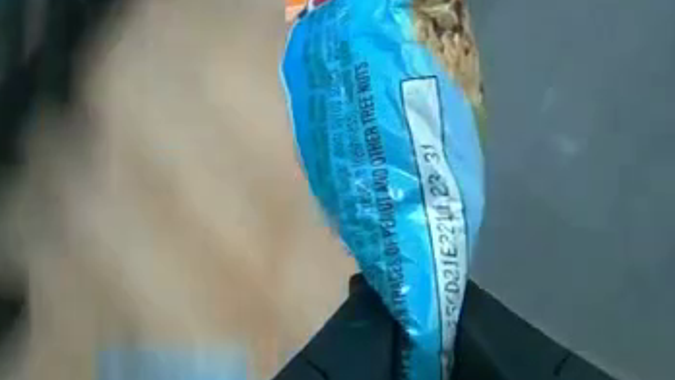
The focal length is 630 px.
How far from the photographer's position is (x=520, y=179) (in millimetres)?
291

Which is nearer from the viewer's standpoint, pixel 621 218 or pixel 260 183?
pixel 621 218

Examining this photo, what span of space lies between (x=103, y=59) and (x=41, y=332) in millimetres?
215

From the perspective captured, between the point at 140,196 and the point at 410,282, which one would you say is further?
the point at 140,196

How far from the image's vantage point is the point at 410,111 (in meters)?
0.09

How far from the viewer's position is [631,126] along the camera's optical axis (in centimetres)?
27.0

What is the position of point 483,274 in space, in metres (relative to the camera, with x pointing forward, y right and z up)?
(0.289, 0.068, -0.039)

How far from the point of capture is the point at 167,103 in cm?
45.5

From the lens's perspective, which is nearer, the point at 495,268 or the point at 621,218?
the point at 621,218

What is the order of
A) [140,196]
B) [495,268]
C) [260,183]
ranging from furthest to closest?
1. [140,196]
2. [260,183]
3. [495,268]

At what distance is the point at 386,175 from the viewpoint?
0.09m

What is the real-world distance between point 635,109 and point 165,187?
11.58 inches

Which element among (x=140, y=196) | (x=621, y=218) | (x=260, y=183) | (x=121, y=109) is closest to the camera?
(x=621, y=218)

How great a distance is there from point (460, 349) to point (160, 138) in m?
0.40

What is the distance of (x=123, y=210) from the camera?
1.470ft

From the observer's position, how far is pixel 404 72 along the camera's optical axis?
9.1 centimetres

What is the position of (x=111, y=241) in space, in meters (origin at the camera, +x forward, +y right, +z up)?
(0.445, -0.156, -0.036)

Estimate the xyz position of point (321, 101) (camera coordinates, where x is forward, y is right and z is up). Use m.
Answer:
(0.095, -0.002, 0.013)

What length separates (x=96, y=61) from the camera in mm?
520

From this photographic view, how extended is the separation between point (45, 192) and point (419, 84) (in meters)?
0.48

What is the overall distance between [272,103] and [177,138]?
0.08m

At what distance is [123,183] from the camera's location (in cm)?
45.7

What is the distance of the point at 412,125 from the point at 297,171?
0.28 metres
